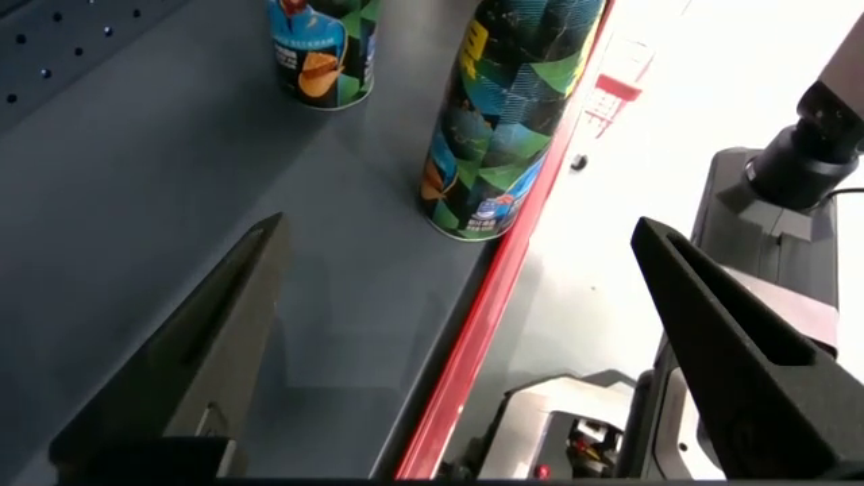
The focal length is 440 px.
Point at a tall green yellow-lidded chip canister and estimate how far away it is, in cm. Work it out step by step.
Position in the image: (506, 122)
Edge pixels: (445, 91), (557, 128)
Span in pixels = √((557 − 445)² + (128 − 91)²) = 118 px
Real span ≈ 5.8 cm
Distance = focal length × real span ÷ span in pixels = 440 × 5.8 ÷ 118 = 21.6 cm
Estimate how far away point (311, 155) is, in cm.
27.6
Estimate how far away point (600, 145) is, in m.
1.687
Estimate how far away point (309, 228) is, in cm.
25.2
